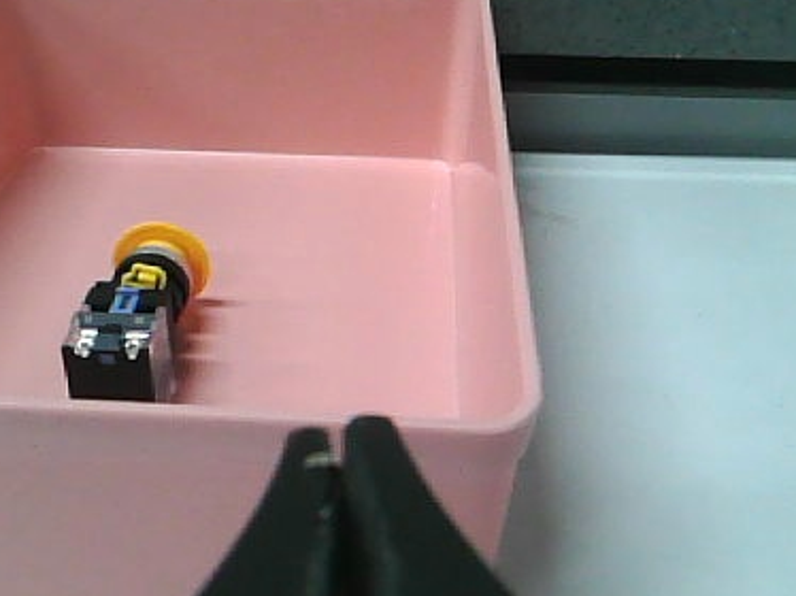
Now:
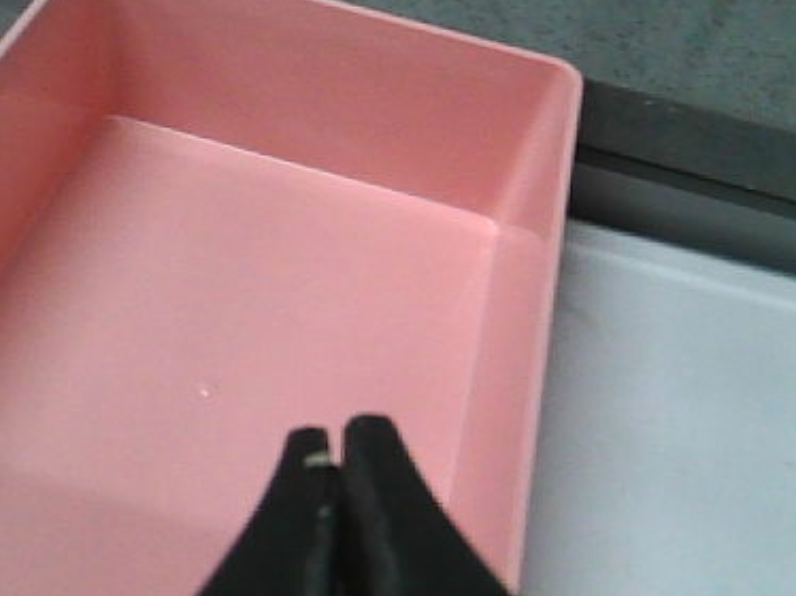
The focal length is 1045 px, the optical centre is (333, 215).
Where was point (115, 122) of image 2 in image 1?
[41, 153]
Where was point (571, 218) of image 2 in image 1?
[517, 146]
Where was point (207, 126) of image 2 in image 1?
[135, 133]
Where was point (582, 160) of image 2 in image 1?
[512, 82]
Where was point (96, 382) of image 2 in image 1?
[50, 338]
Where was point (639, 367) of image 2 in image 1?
[623, 244]
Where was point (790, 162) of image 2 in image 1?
[709, 19]
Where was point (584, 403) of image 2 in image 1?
[575, 280]
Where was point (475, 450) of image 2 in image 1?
[465, 296]
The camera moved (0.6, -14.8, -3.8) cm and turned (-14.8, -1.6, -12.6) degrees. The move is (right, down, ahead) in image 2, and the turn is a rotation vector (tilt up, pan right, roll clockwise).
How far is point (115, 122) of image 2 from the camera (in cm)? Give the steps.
Match in image 1: (41, 153)
Lens distortion: small
Without the rotation = (41, 153) rotated by (14.8, 1.6, 12.6) degrees = (108, -189)
Shift in y = -189 − 122 = -311 px
Pixels from centre = -189 − 215 = -404 px
Depth = (focal length × move down − pixels from centre × move ahead) / shift = (1045 × (-14.8) − (-404) × (-3.8)) / (-311) = (-15466 − 1535.2) / (-311) = -17001.2 / (-311) = 54.7 cm
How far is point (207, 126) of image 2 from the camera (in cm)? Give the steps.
Match in image 1: (135, 133)
Lens distortion: small
Without the rotation = (135, 133) rotated by (14.8, 1.6, 12.6) degrees = (209, -189)
Shift in y = -189 − 126 = -315 px
Pixels from centre = -189 − 215 = -404 px
Depth = (focal length × move down − pixels from centre × move ahead) / shift = (1045 × (-14.8) − (-404) × (-3.8)) / (-315) = (-15466 − 1535.2) / (-315) = -17001.2 / (-315) = 54.0 cm
